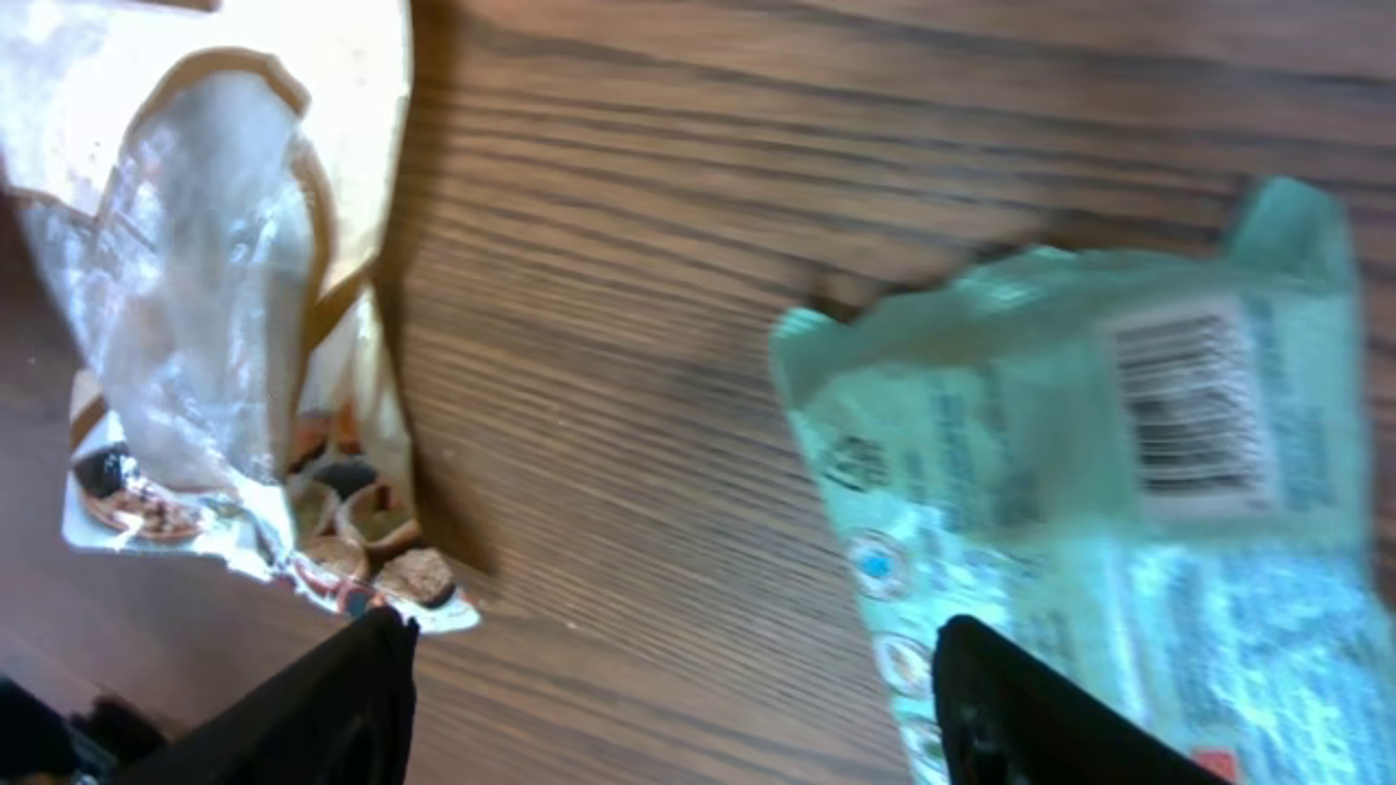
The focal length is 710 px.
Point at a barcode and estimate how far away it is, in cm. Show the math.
Pixel: (1181, 349)
Edges: (1172, 311), (1214, 513)
Span in pixels = √((1214 - 1172)² + (513 - 311)²) = 206 px
Real span ≈ 2.8 cm
Depth = focal length · real span / span in pixels = 710 · 2.8 / 206 = 9.7 cm
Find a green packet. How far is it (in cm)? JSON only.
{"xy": [1078, 421], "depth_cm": 10.0}
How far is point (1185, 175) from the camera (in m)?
0.103
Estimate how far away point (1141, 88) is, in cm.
10.1
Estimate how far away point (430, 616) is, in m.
0.193
